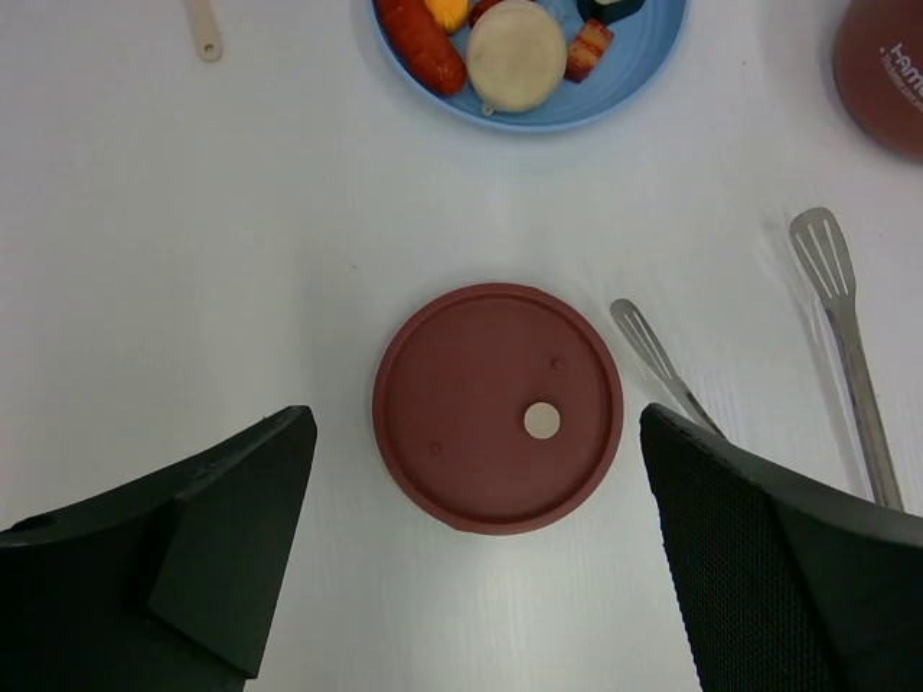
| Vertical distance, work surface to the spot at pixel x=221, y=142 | 0 mm |
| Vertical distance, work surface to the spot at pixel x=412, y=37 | 30 mm |
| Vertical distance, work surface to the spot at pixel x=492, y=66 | 36 mm |
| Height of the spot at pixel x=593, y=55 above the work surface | 21 mm |
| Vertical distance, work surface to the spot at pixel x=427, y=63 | 29 mm |
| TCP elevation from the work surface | 188 mm |
